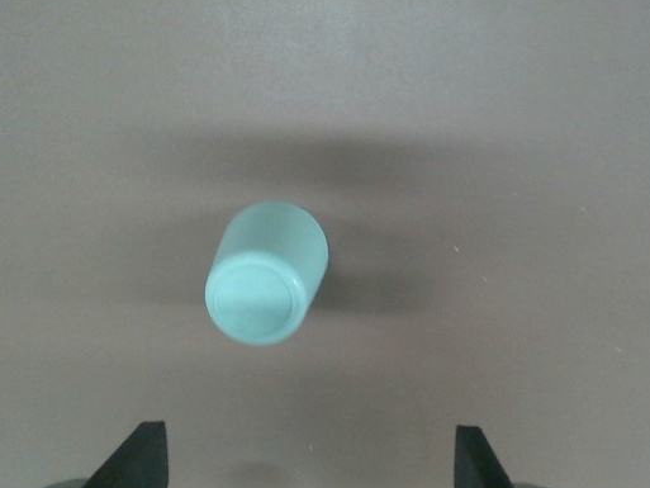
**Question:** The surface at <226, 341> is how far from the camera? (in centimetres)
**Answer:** about 36.9 centimetres

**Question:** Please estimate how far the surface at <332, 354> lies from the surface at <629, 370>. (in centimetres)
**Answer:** about 23.1 centimetres

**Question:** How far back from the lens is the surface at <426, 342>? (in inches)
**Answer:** about 14.3 inches

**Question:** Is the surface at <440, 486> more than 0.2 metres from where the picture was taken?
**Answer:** yes

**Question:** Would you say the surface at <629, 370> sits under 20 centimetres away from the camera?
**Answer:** no

